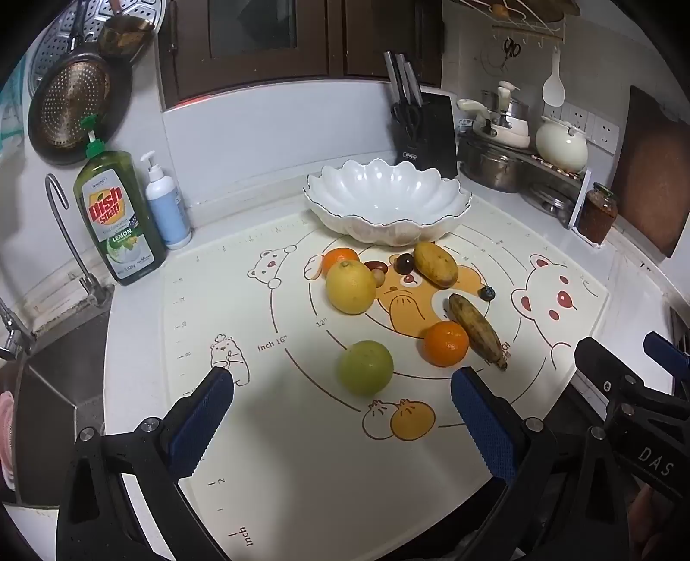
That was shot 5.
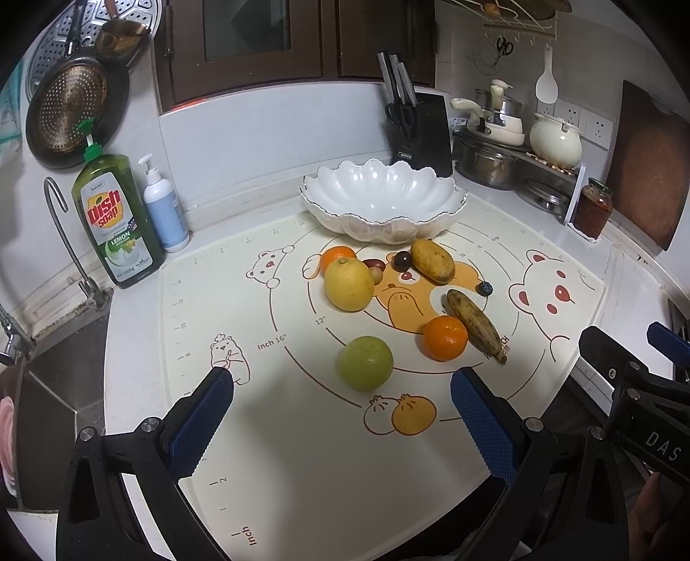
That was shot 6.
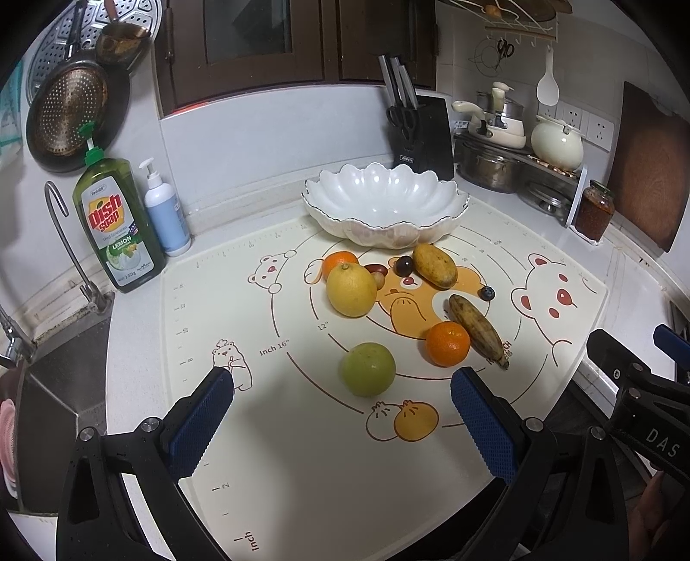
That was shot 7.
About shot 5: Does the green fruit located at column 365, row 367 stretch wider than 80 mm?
no

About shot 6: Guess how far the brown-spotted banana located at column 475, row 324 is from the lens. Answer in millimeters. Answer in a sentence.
That's 255 mm.

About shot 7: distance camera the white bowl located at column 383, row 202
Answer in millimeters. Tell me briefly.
About 508 mm.

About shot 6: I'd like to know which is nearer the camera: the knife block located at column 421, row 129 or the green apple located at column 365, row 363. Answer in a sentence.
I'd say the green apple.

